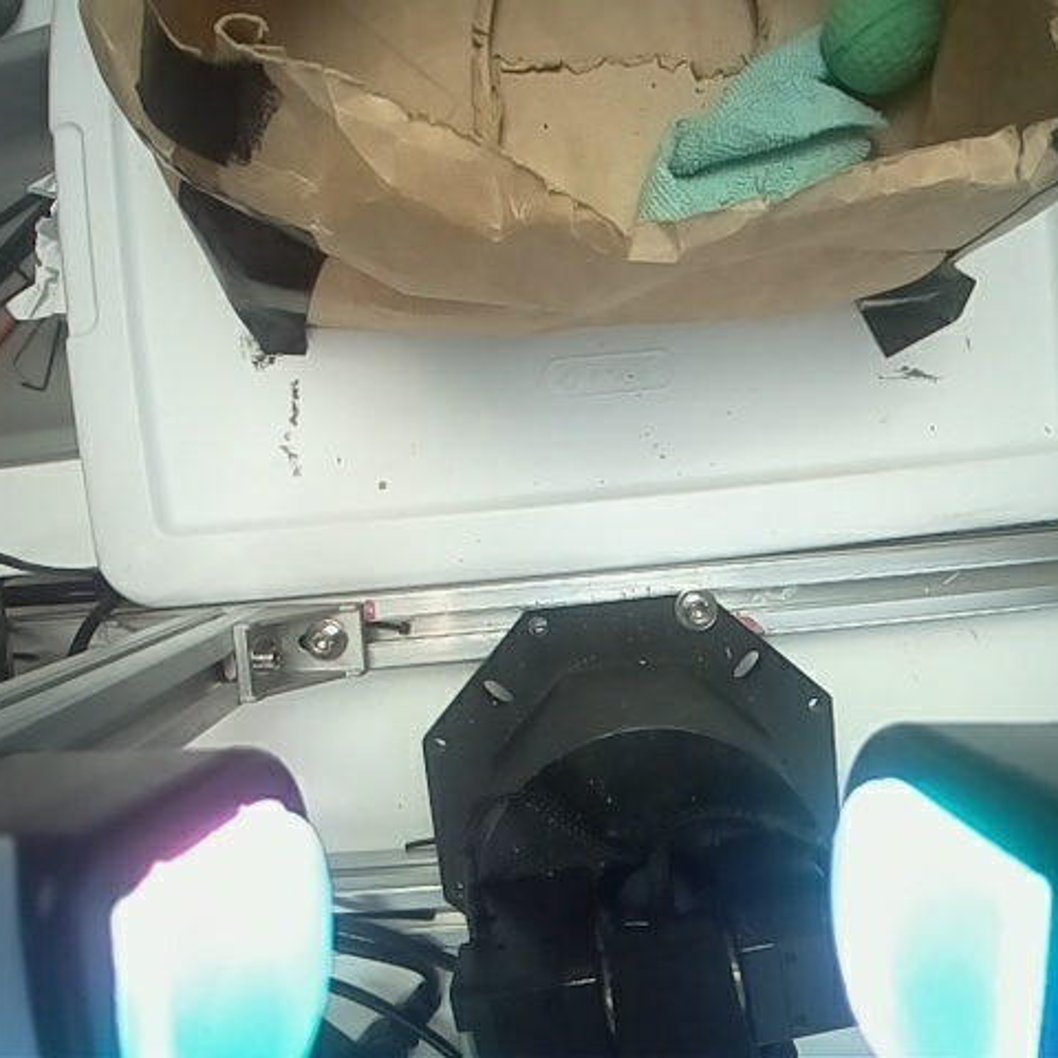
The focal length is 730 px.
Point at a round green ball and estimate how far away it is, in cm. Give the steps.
Location: (878, 42)
Endpoints: (823, 48), (935, 48)
Size in pixels = 935 - 823 = 112 px
Real size ≈ 3.9 cm
Distance = focal length × real size / size in pixels = 730 × 3.9 / 112 = 25.4 cm
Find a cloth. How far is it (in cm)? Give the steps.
Location: (785, 131)
Endpoints: (645, 195), (844, 91)
Size in pixels = √((844 - 645)² + (195 - 91)²) = 225 px
Real size ≈ 8.1 cm
Distance = focal length × real size / size in pixels = 730 × 8.1 / 225 = 26.3 cm
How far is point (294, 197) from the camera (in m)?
0.169
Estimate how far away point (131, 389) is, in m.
0.285
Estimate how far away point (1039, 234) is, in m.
0.281
